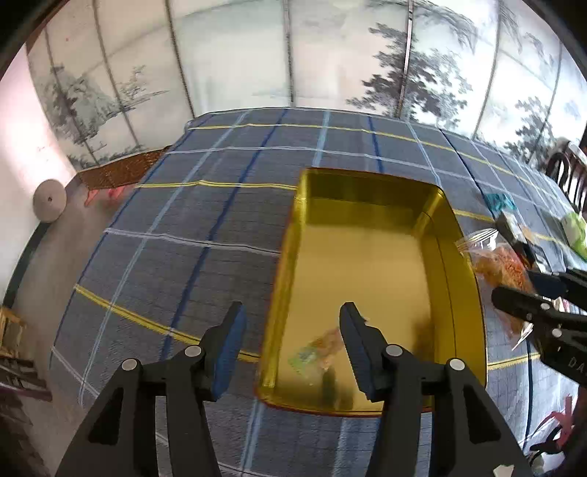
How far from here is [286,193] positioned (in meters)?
0.29

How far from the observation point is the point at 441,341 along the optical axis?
17.0 cm

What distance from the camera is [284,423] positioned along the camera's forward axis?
0.464ft

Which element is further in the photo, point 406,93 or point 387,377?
point 406,93

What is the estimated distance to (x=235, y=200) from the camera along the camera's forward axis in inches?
11.53

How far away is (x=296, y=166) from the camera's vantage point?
13.07 inches

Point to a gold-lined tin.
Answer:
(288, 272)

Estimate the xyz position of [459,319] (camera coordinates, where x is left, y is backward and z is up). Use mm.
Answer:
(-160, -167, -67)

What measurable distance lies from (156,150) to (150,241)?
1.23m

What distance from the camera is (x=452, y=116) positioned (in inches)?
29.40

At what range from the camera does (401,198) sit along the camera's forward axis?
0.25 metres

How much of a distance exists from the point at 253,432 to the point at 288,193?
272mm

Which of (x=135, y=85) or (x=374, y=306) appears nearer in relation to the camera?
(x=374, y=306)

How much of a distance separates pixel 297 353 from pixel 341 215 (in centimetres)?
16.6

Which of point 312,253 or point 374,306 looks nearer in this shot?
point 374,306

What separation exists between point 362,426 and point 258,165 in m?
0.36

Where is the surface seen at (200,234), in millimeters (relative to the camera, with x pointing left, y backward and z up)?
(112, -260, 19)

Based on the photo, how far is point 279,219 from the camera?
0.877ft
